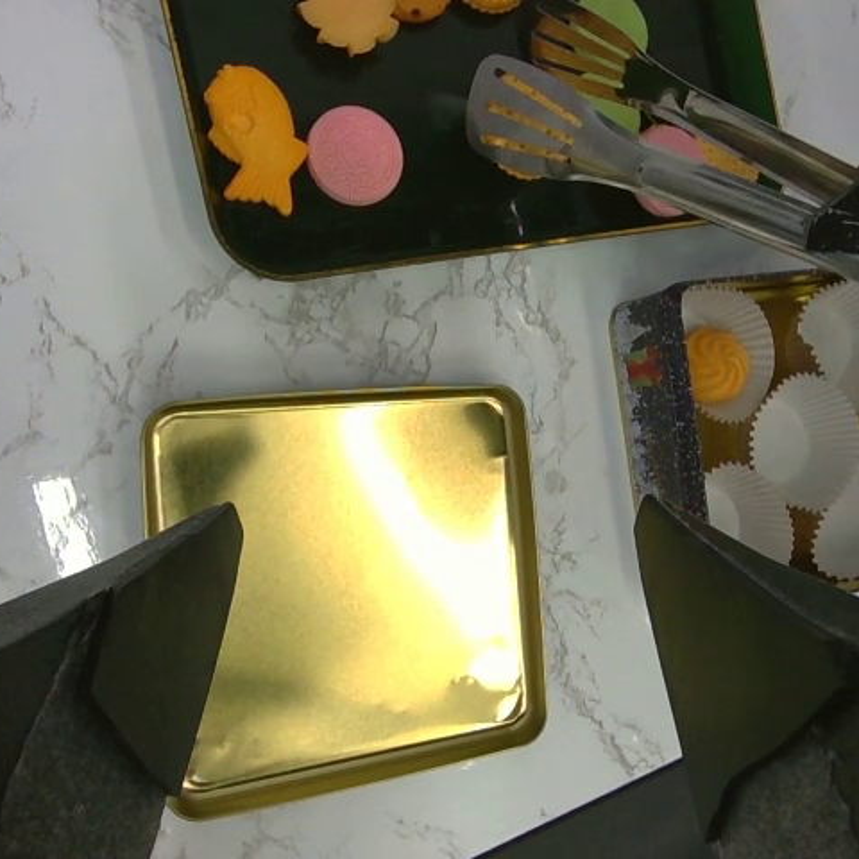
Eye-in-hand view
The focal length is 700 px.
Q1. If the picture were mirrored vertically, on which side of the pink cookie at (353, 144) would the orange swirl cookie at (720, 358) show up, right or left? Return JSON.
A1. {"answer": "right"}

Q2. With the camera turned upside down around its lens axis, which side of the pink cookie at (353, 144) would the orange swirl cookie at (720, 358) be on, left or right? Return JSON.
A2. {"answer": "left"}

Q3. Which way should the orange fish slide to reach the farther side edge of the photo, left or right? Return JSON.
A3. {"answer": "right"}

